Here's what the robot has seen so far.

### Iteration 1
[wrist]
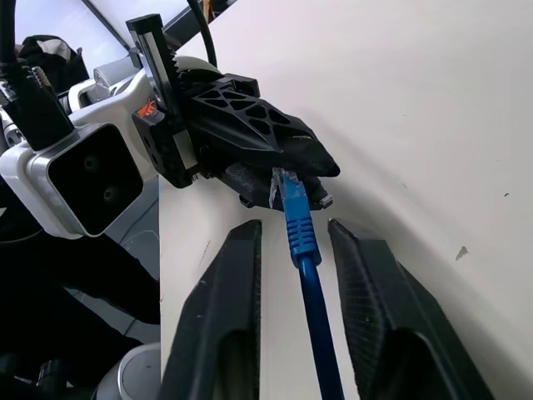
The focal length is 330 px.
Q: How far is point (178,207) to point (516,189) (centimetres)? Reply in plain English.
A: Approximately 23 centimetres.
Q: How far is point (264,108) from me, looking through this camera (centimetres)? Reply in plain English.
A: Roughly 13 centimetres from the viewpoint.
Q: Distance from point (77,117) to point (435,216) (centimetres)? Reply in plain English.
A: It comes to 18 centimetres.

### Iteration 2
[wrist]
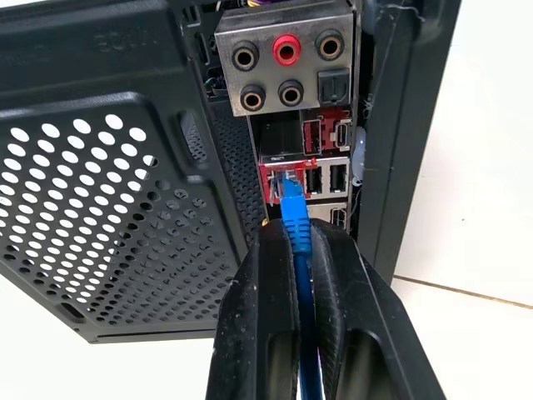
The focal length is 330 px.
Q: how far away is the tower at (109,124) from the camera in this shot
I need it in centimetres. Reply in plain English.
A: It's 10 centimetres away.
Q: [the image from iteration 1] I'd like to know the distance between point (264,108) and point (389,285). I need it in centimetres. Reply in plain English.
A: Somewhere around 9 centimetres.
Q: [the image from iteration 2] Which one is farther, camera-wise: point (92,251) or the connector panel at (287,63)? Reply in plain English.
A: I think point (92,251).
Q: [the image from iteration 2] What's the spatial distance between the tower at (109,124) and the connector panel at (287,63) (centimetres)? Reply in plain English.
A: It's about 6 centimetres.
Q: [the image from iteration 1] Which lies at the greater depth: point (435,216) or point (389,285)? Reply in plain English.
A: Point (435,216), by depth.
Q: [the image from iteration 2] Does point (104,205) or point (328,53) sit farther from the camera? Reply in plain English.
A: I think point (104,205).
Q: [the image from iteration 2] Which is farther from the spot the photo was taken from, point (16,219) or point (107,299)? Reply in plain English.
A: Point (107,299) sits farther back.
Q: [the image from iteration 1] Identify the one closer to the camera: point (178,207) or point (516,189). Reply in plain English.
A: Point (516,189) is closer.
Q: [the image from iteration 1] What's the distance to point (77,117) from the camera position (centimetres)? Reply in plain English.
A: I'd say 16 centimetres.
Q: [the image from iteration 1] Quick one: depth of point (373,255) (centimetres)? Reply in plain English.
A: 7 centimetres.
